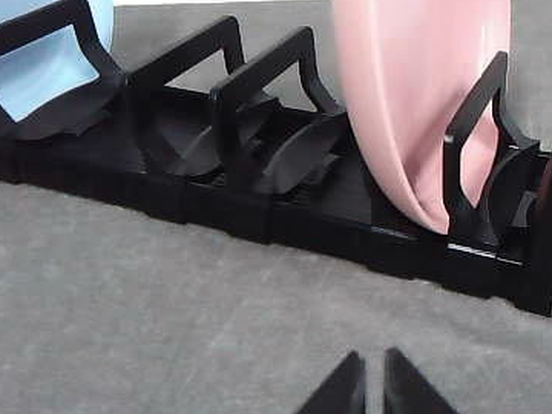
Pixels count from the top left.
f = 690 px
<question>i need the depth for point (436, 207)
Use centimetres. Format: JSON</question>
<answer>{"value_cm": 31.4}</answer>
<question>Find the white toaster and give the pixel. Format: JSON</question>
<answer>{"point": null}</answer>
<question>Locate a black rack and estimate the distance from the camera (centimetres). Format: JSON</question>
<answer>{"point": [330, 187], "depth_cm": 38.3}</answer>
